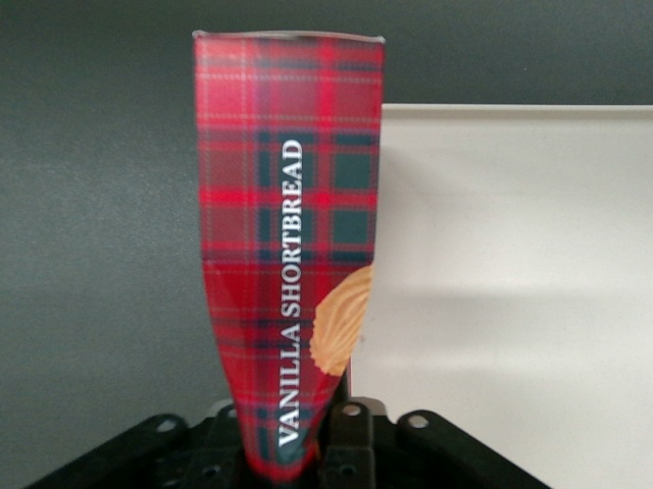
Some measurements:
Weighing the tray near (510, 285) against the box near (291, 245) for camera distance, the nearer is the box.
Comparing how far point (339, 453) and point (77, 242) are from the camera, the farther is point (77, 242).
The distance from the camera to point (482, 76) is 227 mm.
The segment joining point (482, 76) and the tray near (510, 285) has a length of 121 mm.
